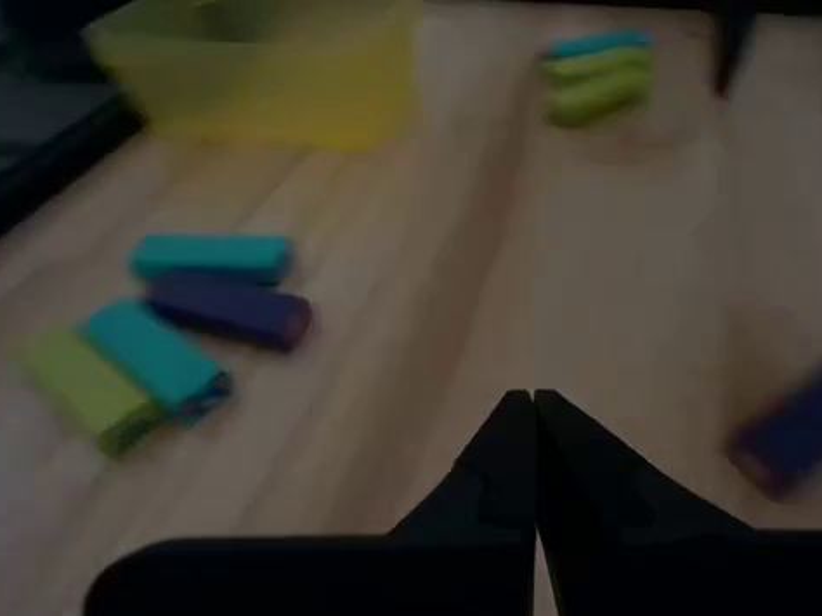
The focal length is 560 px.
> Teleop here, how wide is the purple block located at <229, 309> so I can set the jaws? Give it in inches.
1.0 in
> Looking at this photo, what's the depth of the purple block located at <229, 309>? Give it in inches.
9.7 in
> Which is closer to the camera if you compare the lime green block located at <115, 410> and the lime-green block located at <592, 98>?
the lime green block
